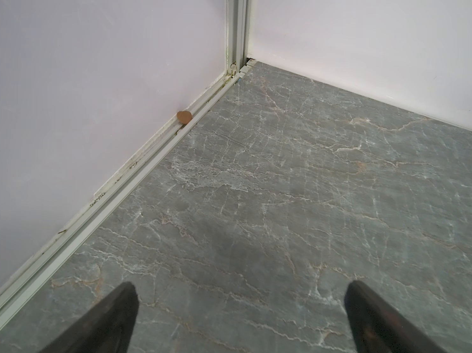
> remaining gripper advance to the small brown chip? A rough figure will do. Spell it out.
Thirty centimetres.
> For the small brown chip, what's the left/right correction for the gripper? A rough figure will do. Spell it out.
Left nine centimetres.
